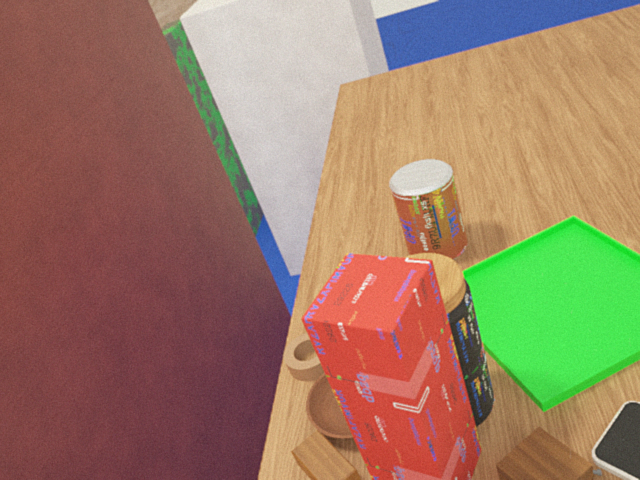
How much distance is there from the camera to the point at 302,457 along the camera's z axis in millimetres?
527

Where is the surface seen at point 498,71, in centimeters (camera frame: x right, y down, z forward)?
(34.0, -32.1, 113.4)

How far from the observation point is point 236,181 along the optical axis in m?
2.443

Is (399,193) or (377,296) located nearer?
(377,296)

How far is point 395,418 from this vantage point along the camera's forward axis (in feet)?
1.340

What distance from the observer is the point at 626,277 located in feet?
1.997

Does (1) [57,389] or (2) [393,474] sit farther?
(1) [57,389]

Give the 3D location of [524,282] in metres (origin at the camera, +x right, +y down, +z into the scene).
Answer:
(0.222, 0.046, 0.648)

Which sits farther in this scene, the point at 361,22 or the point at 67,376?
the point at 361,22

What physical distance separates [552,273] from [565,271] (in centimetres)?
1.3

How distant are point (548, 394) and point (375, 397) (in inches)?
8.13

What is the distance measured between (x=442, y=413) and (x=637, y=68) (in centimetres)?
80.5

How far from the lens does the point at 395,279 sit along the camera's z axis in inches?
15.31

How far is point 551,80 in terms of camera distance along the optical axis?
1033mm

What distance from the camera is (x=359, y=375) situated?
1.300 feet

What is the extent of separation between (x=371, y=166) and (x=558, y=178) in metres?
0.302

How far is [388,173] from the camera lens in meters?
0.945
